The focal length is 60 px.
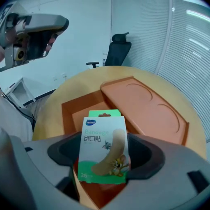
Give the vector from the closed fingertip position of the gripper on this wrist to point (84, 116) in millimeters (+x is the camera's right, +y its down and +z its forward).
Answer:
(-61, -15, 83)

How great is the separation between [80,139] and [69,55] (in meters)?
1.731

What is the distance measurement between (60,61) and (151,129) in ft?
5.952

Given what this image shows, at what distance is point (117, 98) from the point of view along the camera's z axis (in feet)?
0.502

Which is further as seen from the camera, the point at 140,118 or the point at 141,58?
the point at 141,58

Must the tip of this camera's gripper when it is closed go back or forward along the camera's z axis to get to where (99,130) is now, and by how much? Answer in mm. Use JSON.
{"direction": "back", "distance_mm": 23}

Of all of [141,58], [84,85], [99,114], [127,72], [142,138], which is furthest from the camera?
[141,58]

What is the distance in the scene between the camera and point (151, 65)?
0.605m

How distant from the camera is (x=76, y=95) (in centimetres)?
25.6

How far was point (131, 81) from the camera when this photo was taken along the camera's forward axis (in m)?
0.202

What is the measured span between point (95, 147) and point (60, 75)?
185.9 cm

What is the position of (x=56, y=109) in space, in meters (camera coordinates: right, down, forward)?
(-0.188, 0.017, 0.205)

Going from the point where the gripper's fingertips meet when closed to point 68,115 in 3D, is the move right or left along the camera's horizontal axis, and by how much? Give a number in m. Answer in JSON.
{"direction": "left", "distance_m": 0.100}

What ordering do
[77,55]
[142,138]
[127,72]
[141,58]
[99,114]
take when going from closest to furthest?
[142,138] < [99,114] < [127,72] < [141,58] < [77,55]

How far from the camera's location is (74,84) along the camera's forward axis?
1.015ft

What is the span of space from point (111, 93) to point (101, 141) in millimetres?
120

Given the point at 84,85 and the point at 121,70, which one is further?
the point at 121,70

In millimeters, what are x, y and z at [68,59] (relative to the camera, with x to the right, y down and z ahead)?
(-862, -1063, 1125)

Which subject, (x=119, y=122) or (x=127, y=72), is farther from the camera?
(x=127, y=72)

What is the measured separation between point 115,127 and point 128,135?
2.2 centimetres

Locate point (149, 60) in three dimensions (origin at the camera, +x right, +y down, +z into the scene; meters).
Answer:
(0.591, -0.586, 0.599)

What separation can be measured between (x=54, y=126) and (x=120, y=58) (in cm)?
103.3

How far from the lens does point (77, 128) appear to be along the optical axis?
0.543 feet

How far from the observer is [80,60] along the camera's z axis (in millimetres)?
1288

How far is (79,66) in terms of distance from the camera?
1386 millimetres

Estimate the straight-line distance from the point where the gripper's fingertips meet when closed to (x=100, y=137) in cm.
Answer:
3.0

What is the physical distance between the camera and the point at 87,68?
5.000 ft
